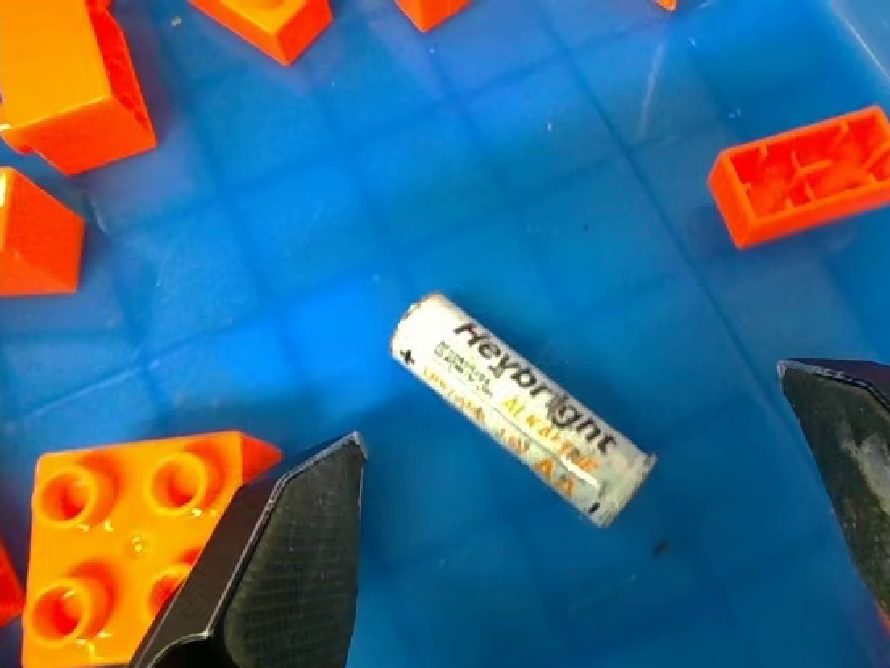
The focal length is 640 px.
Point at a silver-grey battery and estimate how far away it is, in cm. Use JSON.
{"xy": [578, 455], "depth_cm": 10.2}
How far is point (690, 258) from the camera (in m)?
0.122
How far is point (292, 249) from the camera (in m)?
0.124
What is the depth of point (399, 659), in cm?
10.3
